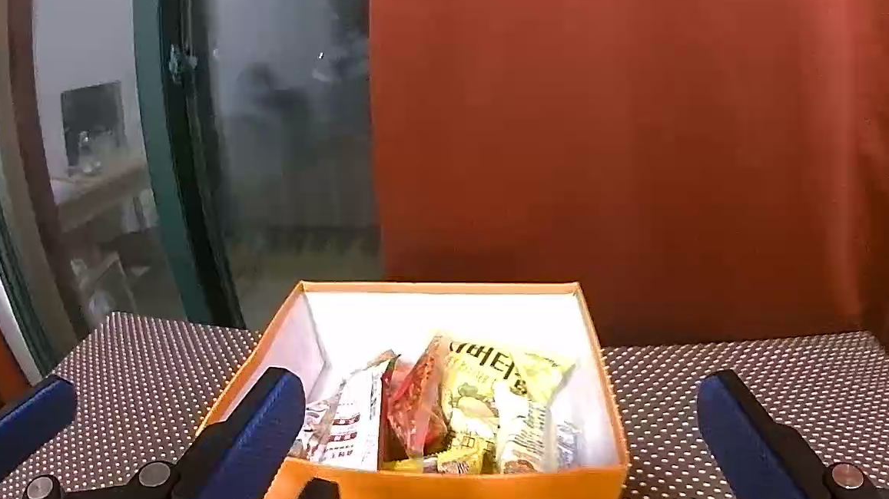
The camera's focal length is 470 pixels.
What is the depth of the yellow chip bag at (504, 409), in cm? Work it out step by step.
True size ≈ 9.0 cm
Endpoints: (440, 399), (549, 416)
Apparent size = √((549 - 440)² + (416 - 399)²) = 110 px
Distance from the camera = focal length × true size / apparent size = 470 × 9.0 / 110 = 38.5 cm
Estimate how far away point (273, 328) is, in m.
0.400
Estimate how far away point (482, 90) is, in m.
0.432
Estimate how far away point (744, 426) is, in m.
0.081
